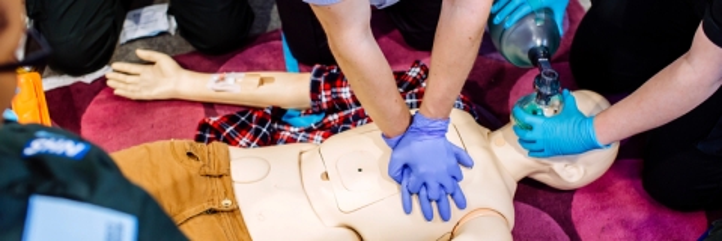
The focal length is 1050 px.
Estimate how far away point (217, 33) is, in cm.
243.4
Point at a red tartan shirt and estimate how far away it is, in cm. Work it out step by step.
Location: (322, 103)
Endpoints: (196, 139), (470, 100)
Size in the image = √((470 - 196)² + (139 - 100)²) = 277 px
True size ≈ 60.0 cm
Distance from the camera = focal length × true size / size in the image = 1050 × 60.0 / 277 = 227.4 cm
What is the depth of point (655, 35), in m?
2.205
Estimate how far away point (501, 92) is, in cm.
241.3
